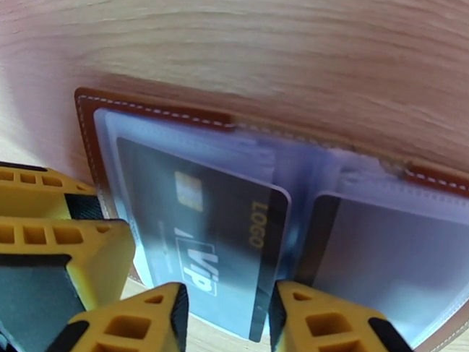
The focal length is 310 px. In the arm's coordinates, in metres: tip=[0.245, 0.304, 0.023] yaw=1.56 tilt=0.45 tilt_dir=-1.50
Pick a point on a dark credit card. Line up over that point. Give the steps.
Dark credit card: pixel (210, 225)
Where the gripper would land: (238, 280)
Gap right in the picture ≈ -0.010 m
Gap up in the picture ≈ 0.022 m
Picture right, in the arm's axes = (cos(yaw), sin(yaw)) = (cos(1.56), sin(1.56)) = (0.011, 1.000)
Picture up, in the arm's axes = (-sin(yaw), cos(yaw)) = (-1.000, 0.011)
Move = gap right × picture right + gap up × picture up = -0.010 × (0.011, 1.000) + 0.022 × (-1.000, 0.011) = (-0.022, -0.010) m
Target = tip + move = (0.245, 0.304) + (-0.022, -0.010) = (0.223, 0.294) m
Length of the move = √((-0.022)² + (-0.010)²) = 0.024 m
Lined up to begin with (within 0.02 m)? 0.024 ≥ 0.02, so no
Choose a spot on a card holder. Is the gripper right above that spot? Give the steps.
Card holder: pixel (397, 235)
Where the gripper would land: (238, 280)
Gap right in the picture ≈ 0.042 m
Gap up in the picture ≈ 0.033 m
Picture right, in the arm's axes = (cos(yaw), sin(yaw)) = (cos(1.56), sin(1.56)) = (0.011, 1.000)
Picture up, in the arm's axes = (-sin(yaw), cos(yaw)) = (-1.000, 0.011)
Move = gap right × picture right + gap up × picture up = 0.042 × (0.011, 1.000) + 0.033 × (-1.000, 0.011) = (-0.033, 0.042) m
Target = tip + move = (0.245, 0.304) + (-0.033, 0.042) = (0.212, 0.346) m
Length of the move = √((-0.033)² + 0.042²) = 0.053 m
Lined up (within 0.02 m)? 0.053 ≥ 0.02, so no
